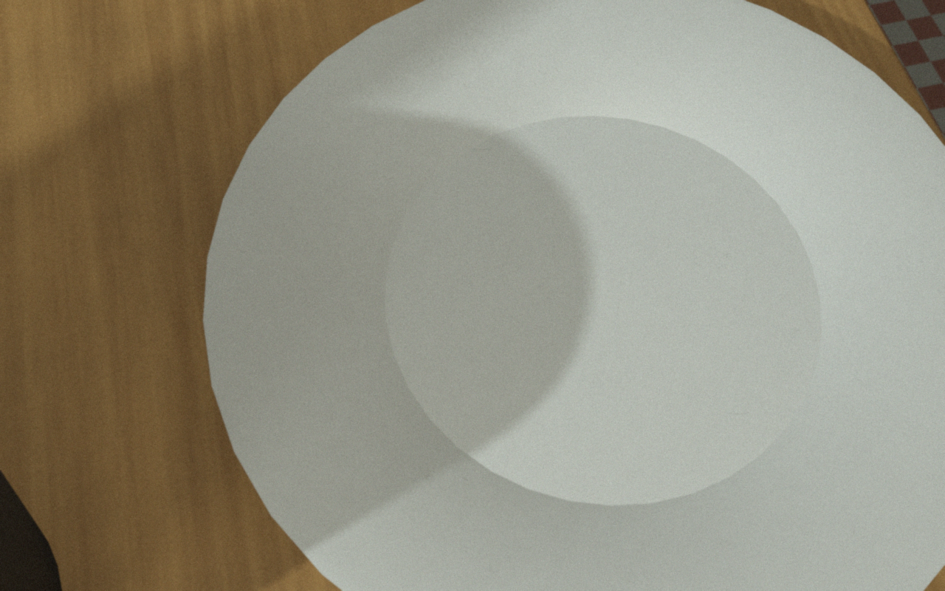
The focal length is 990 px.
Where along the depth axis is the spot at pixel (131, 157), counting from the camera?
9.7 inches
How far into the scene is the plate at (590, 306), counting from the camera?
8.8 inches
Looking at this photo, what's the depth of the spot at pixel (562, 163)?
9.5 inches
